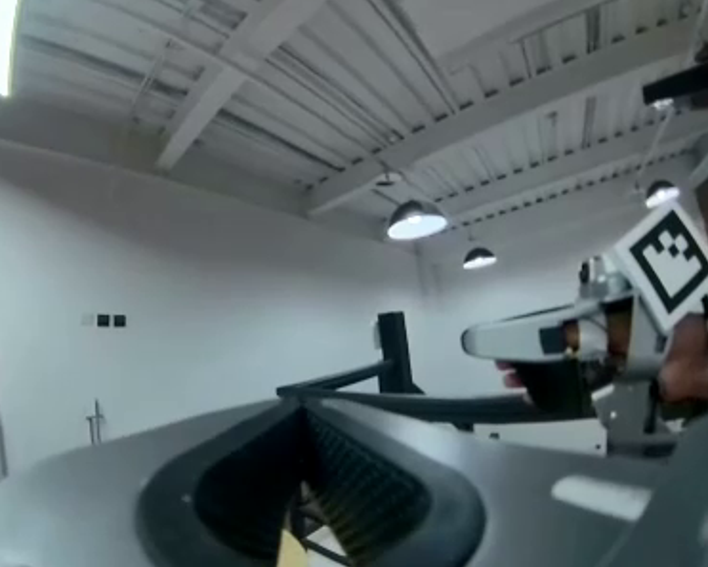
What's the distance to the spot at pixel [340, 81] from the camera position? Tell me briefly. Somewhere near 1.84 meters.
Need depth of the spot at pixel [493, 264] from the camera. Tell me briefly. Roughly 5.68 meters.
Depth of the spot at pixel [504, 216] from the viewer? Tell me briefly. 5.54 meters.
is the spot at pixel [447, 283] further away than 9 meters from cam No.
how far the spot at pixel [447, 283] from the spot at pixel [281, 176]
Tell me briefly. I get 4.39 meters.
